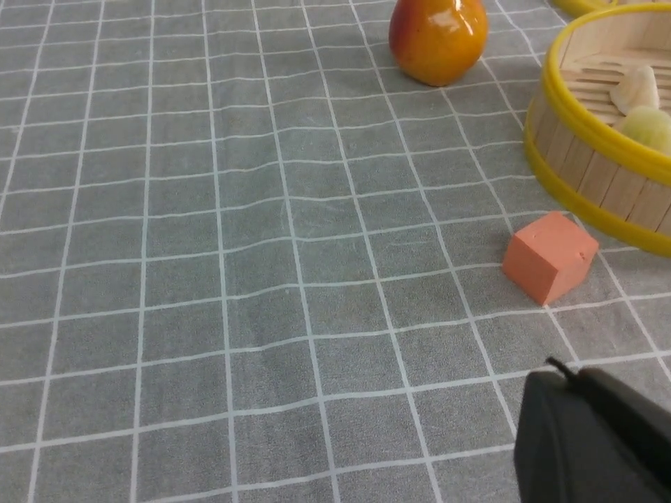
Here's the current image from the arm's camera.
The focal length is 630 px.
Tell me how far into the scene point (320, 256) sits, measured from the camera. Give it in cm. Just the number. 40.6
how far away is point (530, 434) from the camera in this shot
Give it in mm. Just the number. 109
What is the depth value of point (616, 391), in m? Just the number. 0.105
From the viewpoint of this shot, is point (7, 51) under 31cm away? No
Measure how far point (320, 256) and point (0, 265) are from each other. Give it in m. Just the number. 0.202
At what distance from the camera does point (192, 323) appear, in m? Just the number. 0.370
